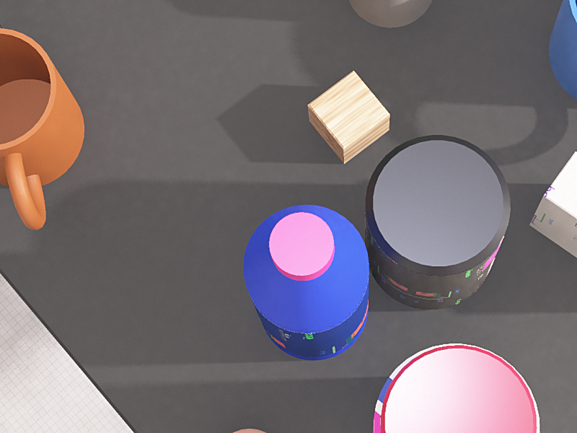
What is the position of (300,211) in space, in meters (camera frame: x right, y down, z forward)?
(0.006, -0.003, 0.737)

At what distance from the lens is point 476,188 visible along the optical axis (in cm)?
75.5

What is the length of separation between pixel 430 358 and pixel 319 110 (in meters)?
0.198

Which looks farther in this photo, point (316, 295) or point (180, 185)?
point (180, 185)

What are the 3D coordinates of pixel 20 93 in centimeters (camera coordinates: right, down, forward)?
(-16.1, -7.4, 89.1)

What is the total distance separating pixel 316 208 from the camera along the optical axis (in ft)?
2.439

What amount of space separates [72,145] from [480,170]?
0.250m

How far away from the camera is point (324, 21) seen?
2.940 feet

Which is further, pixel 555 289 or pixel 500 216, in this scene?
pixel 555 289

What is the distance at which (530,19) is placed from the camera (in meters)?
0.890

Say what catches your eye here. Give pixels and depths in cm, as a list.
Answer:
- can (434, 221): 75.2 cm
- bottle (309, 281): 70.7 cm

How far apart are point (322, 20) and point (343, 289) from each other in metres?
0.231

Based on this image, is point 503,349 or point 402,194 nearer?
point 402,194

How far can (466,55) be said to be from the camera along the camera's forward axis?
887 mm

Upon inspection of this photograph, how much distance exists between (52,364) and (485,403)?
3.609 ft

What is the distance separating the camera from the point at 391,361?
0.847m

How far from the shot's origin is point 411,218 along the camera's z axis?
753 mm

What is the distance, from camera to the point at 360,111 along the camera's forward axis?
0.847m
